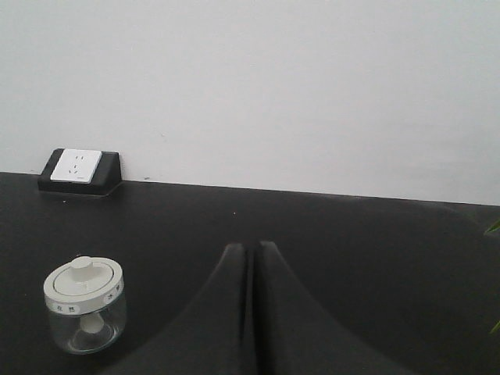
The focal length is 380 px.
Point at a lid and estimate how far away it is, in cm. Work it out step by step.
Position in the image: (86, 284)
Edge pixels: (83, 256), (83, 313)
Size in pixels = 313 − 256 = 57 px
Physical size ≈ 6.1 cm
Distance from the camera = focal length × physical size ÷ size in pixels = 380 × 6.1 ÷ 57 = 40.7 cm
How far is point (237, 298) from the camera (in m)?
0.09
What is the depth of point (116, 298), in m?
0.42
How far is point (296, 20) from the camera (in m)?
0.74
